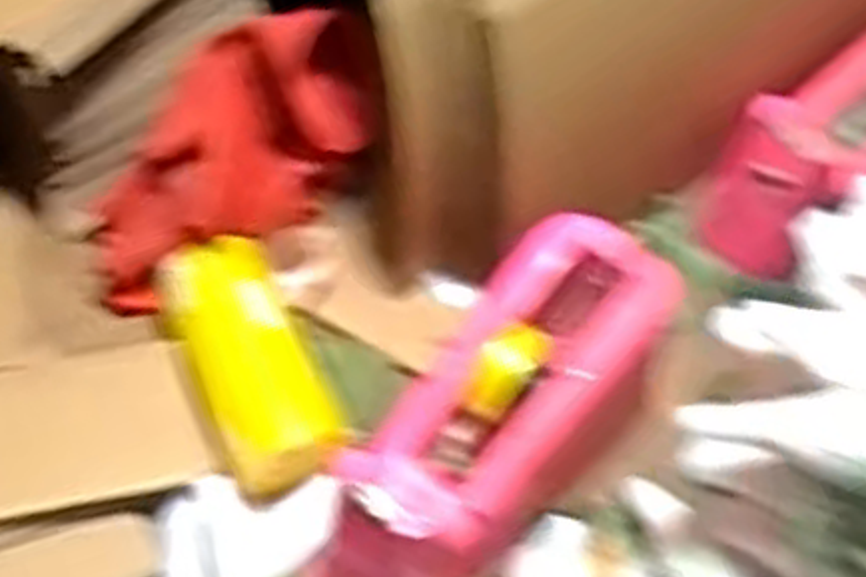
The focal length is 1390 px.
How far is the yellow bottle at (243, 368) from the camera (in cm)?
70.3
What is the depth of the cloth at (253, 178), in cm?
74.8
